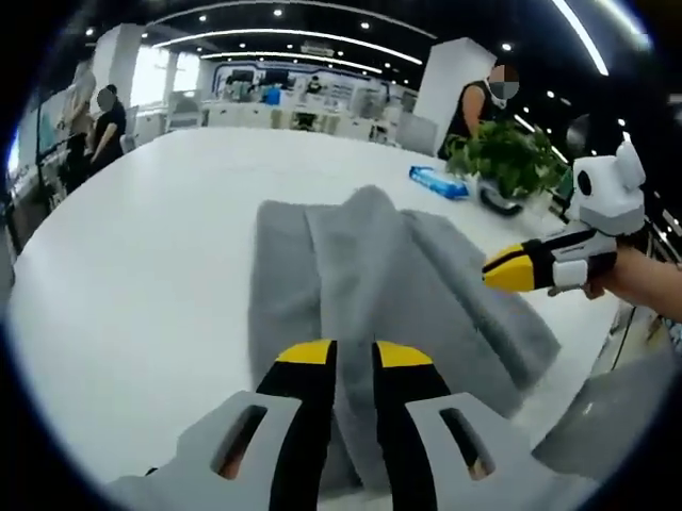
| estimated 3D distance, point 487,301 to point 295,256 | 22.9 cm |
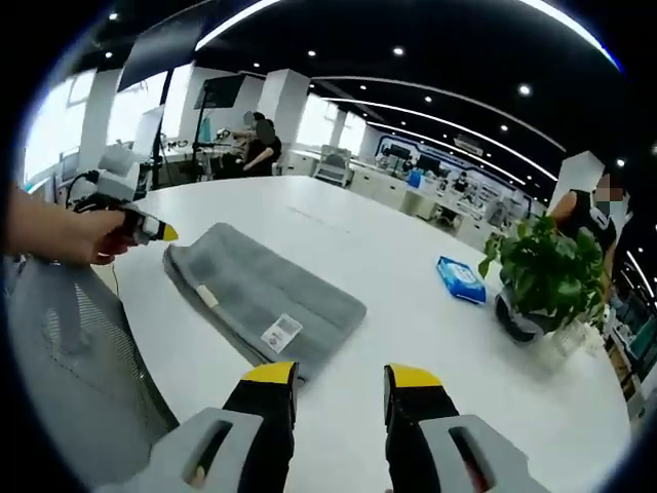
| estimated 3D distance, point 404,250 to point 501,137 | 512.3 cm |
